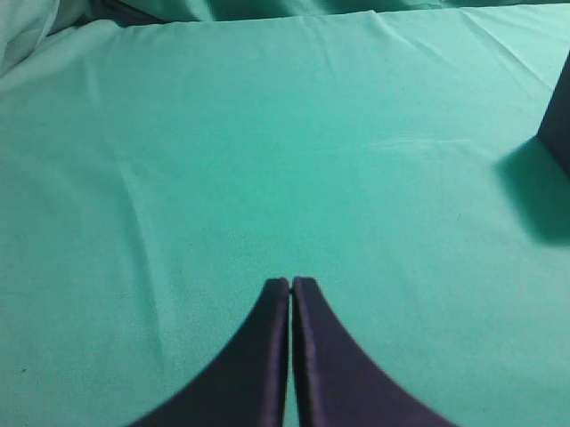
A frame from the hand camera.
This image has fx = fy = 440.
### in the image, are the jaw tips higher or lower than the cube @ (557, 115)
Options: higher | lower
lower

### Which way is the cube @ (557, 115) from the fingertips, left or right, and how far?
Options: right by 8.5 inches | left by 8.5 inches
right by 8.5 inches

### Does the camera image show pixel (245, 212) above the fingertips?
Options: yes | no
yes

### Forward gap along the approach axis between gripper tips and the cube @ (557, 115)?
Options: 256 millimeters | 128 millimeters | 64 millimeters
256 millimeters

